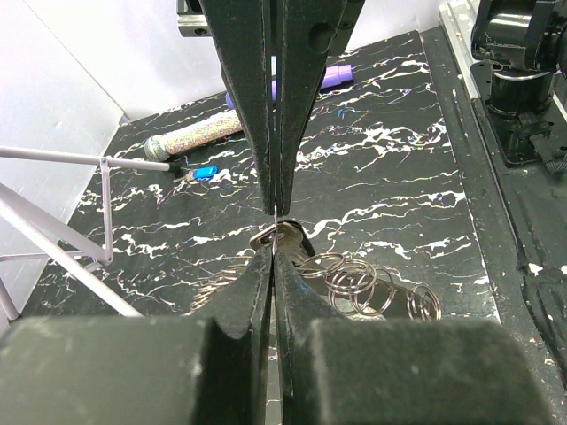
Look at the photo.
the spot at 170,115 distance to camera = 0.787 m
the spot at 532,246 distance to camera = 0.340 m
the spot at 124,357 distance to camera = 0.031 m
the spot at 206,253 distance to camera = 0.498 m
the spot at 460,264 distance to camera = 0.353 m
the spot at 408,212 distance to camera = 0.411 m
